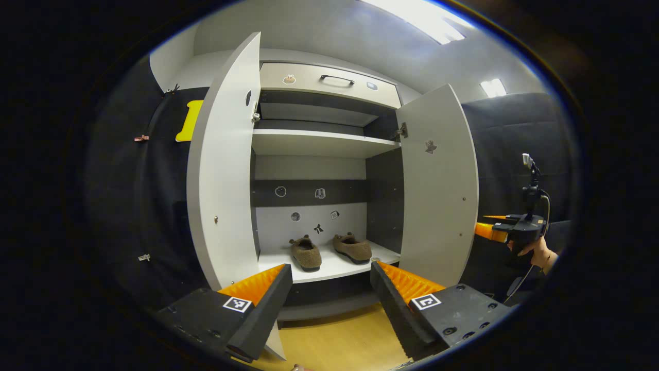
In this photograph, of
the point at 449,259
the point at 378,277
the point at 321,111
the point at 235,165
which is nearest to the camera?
the point at 378,277

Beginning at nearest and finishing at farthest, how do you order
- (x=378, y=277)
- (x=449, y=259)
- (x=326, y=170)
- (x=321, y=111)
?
1. (x=378, y=277)
2. (x=449, y=259)
3. (x=321, y=111)
4. (x=326, y=170)

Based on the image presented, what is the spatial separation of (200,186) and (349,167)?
65.1 centimetres

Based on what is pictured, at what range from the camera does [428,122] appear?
0.38 meters

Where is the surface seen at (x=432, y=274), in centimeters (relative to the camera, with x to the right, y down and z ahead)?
(29.8, 28.3, 34.0)

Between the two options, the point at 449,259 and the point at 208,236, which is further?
the point at 449,259

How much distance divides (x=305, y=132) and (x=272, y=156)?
0.858 ft

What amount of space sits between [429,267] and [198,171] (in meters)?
0.55

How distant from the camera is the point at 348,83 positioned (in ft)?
1.51

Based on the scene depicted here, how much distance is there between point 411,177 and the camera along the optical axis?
0.47 metres

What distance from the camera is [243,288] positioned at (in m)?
0.09

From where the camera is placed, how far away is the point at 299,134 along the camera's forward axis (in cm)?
42.5

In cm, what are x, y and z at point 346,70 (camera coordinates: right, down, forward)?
(6.9, -49.4, 46.2)

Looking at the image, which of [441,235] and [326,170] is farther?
[326,170]

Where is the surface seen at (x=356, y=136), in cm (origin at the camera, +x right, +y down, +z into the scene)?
(8.5, -17.9, 47.9)

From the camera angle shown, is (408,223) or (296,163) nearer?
(408,223)

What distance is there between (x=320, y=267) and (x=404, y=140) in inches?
21.49

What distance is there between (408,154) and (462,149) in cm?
20.1

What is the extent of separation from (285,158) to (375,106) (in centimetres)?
42.1

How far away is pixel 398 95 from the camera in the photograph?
520 millimetres

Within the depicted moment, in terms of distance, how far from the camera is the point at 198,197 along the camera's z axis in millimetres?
114

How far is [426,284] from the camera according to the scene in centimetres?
8.5

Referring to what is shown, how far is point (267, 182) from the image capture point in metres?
0.62
